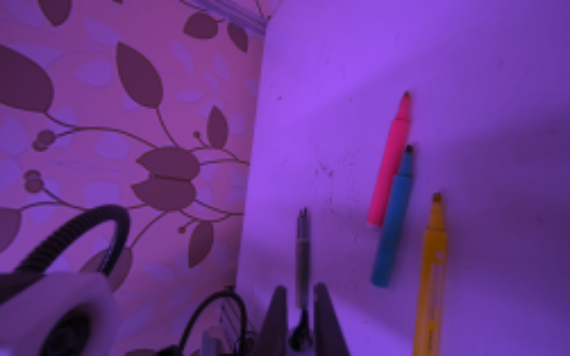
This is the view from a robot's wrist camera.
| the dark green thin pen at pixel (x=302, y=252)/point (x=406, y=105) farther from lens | The dark green thin pen at pixel (x=302, y=252) |
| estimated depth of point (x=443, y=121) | 17 cm |
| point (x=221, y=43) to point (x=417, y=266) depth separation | 48 cm |
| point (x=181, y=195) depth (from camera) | 59 cm |
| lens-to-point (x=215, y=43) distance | 64 cm |
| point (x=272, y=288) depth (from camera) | 39 cm |
